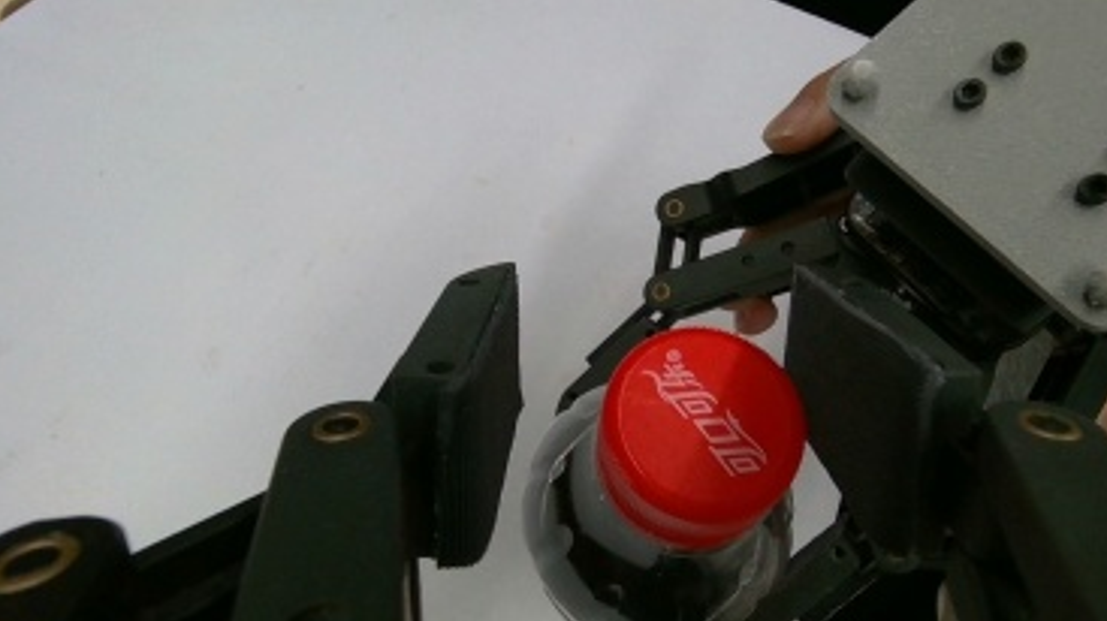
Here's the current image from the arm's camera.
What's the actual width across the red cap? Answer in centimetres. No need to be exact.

To grasp the red cap, the gripper must open about 3 centimeters.

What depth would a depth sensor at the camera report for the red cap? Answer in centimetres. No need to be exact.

The distance from the camera to the red cap is 10 centimeters.

